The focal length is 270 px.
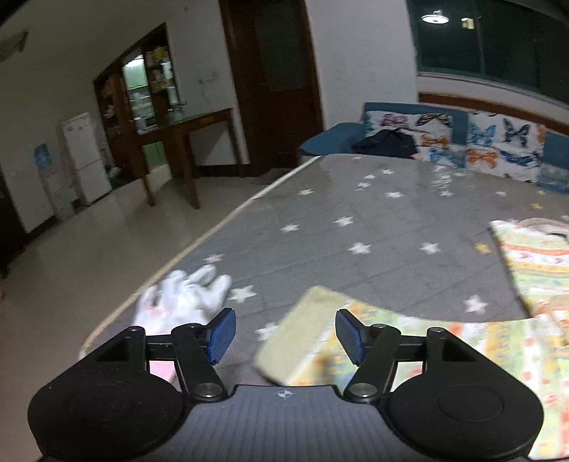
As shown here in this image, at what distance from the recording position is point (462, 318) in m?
0.20

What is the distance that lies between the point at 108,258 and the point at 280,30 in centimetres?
254.2

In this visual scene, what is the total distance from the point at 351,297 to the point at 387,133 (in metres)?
1.47

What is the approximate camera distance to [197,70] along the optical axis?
7.268 feet

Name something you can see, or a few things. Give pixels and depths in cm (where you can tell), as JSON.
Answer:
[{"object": "grey star-print bed cover", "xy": [373, 220], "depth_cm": 35.4}, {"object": "garment", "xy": [533, 256]}, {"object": "pink cuff", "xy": [161, 369], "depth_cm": 18.8}]

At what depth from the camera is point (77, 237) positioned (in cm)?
230.9

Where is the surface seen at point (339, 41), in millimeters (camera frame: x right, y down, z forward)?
(414, -1610, 1537)

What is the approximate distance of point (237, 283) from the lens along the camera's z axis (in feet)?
0.94

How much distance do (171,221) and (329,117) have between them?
62.50 inches

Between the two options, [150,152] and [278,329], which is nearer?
[278,329]

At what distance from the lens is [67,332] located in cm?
112.7

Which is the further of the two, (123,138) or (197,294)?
(123,138)

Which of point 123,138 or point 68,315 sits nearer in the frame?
point 68,315

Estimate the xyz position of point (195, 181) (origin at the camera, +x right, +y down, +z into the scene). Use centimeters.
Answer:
(-106.3, -80.6, 292.3)

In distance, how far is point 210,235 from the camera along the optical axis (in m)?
0.39

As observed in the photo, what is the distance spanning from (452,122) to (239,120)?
75.18 inches

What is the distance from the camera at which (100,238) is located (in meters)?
2.11

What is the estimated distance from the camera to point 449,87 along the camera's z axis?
170.1cm
